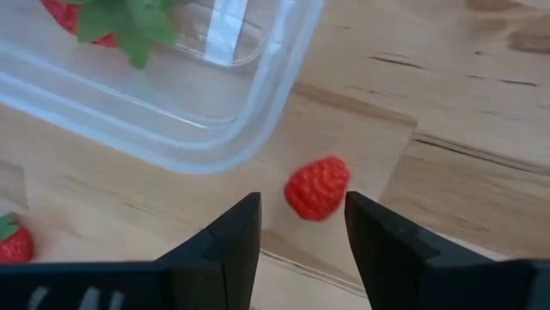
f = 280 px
the small round red berry at column 318, row 187 farther than the spot at pixel column 491, row 291 by	8.0 centimetres
distance camera to the spot at pixel column 164, row 161	14.1 centimetres
the spot at pixel column 164, row 161 ↔ the small round red berry at column 318, row 187 distance	7.8 centimetres
d(the spot at pixel column 528, row 211, the spot at pixel column 472, row 169)	2.9 centimetres
straight-line distance the spot at pixel column 31, row 72 to the spot at pixel column 467, row 97	19.8 centimetres
the spot at pixel column 472, row 169 camera range	11.1 centimetres
Euclidean the spot at pixel column 484, row 152–the spot at pixel column 491, row 291	8.5 centimetres
more distant of the spot at pixel column 467, row 97 / the spot at pixel column 31, row 72	the spot at pixel column 31, row 72
